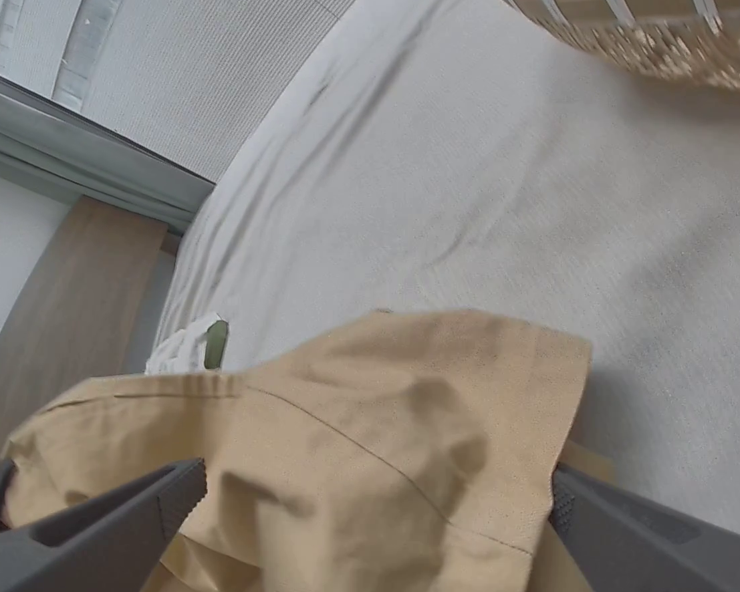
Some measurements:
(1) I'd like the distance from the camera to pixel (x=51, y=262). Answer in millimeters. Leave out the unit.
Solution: 912
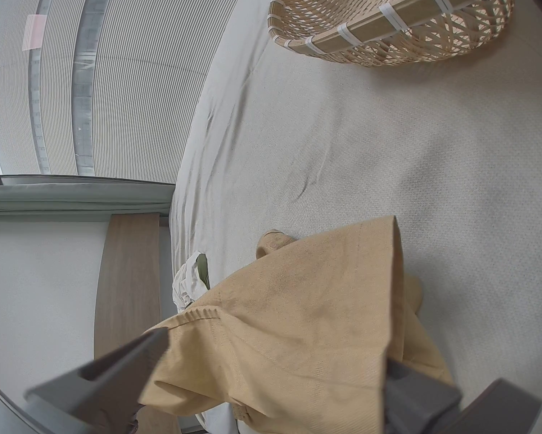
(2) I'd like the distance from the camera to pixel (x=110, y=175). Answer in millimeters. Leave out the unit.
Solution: 1048
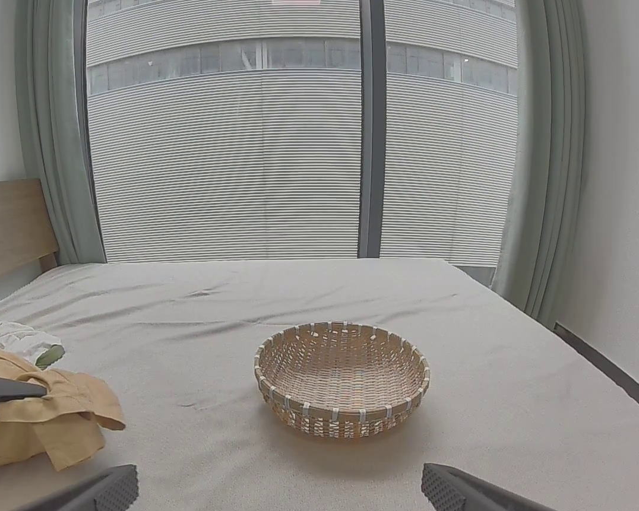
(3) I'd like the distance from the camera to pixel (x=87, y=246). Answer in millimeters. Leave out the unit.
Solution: 1306
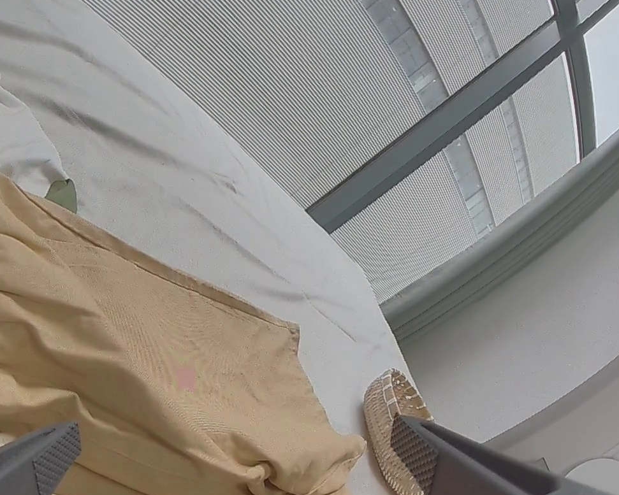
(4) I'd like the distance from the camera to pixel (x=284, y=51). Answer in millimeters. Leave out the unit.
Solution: 1086
